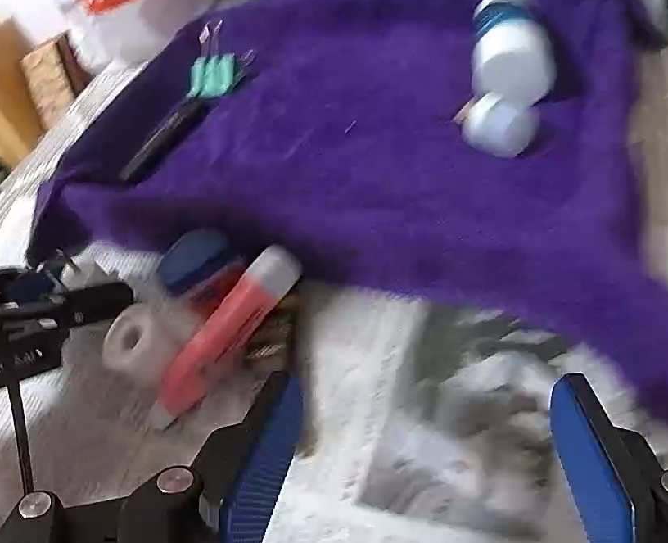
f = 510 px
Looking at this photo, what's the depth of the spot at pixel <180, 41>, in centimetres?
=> The spot at pixel <180, 41> sits 37.1cm from the camera.
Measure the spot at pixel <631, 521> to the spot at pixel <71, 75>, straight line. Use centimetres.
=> The estimated distance from the spot at pixel <71, 75> to the spot at pixel <631, 521> is 93.3cm.
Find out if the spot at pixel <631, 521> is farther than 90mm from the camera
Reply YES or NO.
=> NO.
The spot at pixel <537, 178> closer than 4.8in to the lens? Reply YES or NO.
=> NO.
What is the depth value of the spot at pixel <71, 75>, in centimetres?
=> The range from the camera to the spot at pixel <71, 75> is 74.6cm.
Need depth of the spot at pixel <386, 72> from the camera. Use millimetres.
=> Measured from the camera, the spot at pixel <386, 72> is 285mm away.
